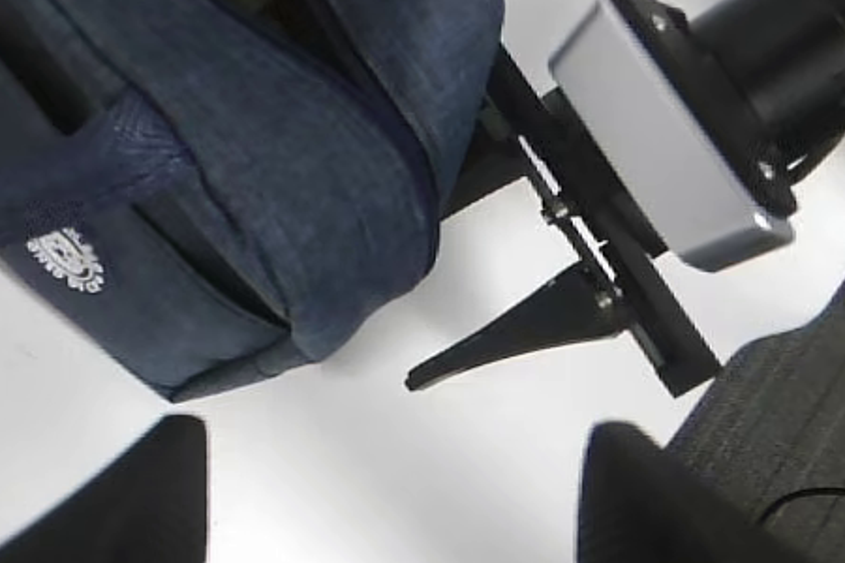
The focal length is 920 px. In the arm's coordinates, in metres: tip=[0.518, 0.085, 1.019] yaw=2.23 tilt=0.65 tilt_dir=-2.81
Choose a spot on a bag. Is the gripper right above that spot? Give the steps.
Bag: at (254, 121)
Going straight down, the gripper lands at: (233, 490)
Offset right in the image ~ -0.017 m (measured parallel to the ground, though from here the point appears right of the landing spot)
Offset up in the image ~ 0.070 m
Image right, in the arm's axes = (cos(yaw), sin(yaw)) = (cos(2.23), sin(2.23)) = (-0.612, 0.790)
Image up, in the arm's axes = (-sin(yaw), cos(yaw)) = (-0.790, -0.612)
Move = offset right * image right + offset up * image up = -0.017 * (-0.612, 0.790) + 0.070 * (-0.790, -0.612) = (-0.045, -0.056) m
New position = tip + move = (0.518, 0.085) + (-0.045, -0.056) = (0.473, 0.029) m
Length of the move = sqrt((-0.045)**2 + (-0.056)**2) = 0.072 m
Lined up (within 0.02 m)? 0.072 >= 0.02, so no
